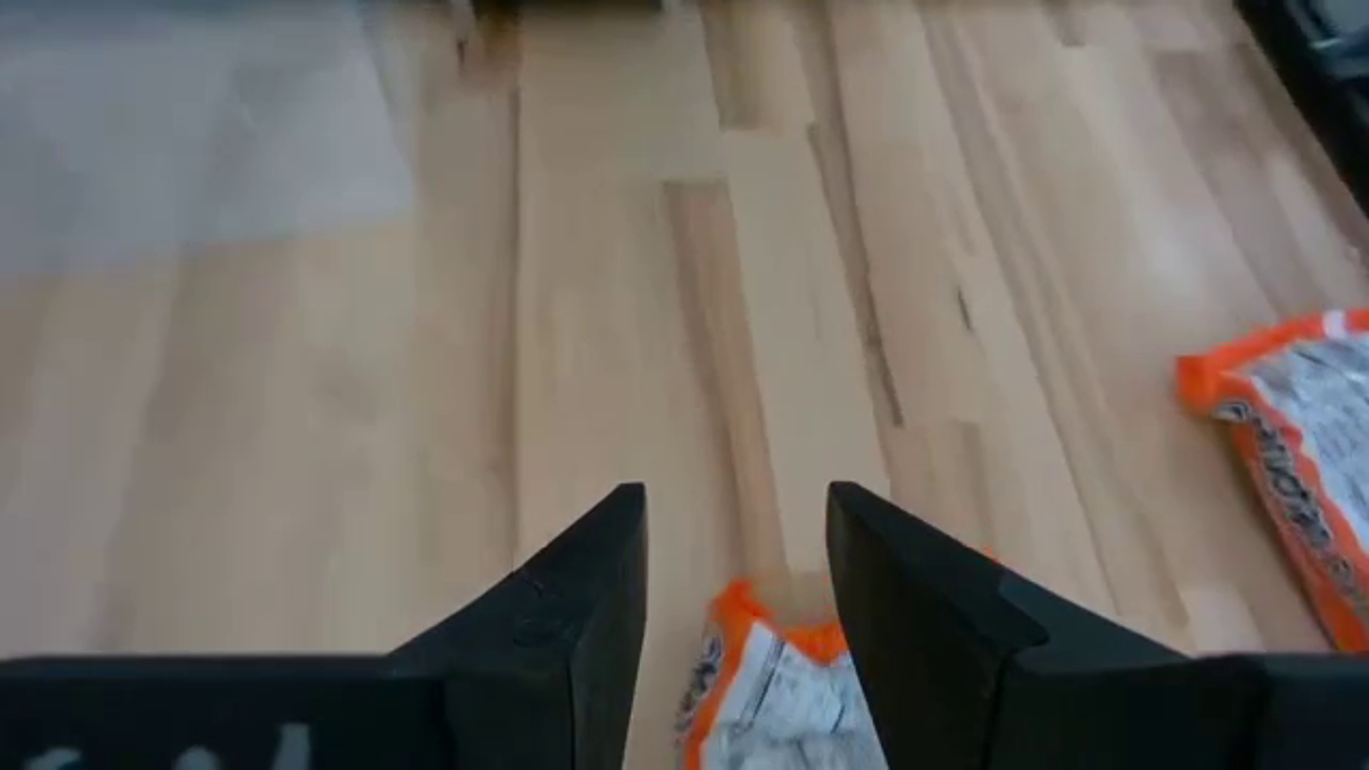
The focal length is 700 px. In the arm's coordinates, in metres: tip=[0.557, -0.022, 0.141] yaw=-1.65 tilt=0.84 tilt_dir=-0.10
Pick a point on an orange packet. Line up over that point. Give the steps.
Orange packet: pixel (1280, 383)
Going straight down, the gripper lands at: (708, 623)
Gap right in the image ≈ 0.212 m
Gap up in the image ≈ 0.084 m
Image right, in the arm's axes = (cos(yaw), sin(yaw)) = (cos(-1.65), sin(-1.65)) = (-0.079, -0.997)
Image up, in the arm's axes = (-sin(yaw), cos(yaw)) = (0.997, -0.079)
Move = gap right × image right + gap up × image up = 0.212 × (-0.079, -0.997) + 0.084 × (0.997, -0.079) = (0.067, -0.218) m
Goal = tip + move = (0.557, -0.022) + (0.067, -0.218) = (0.624, -0.240) m
Length of the move = √(0.067² + (-0.218)²) = 0.228 m
Lined up to begin with (within 0.02 m)? 0.228 ≥ 0.02, so no
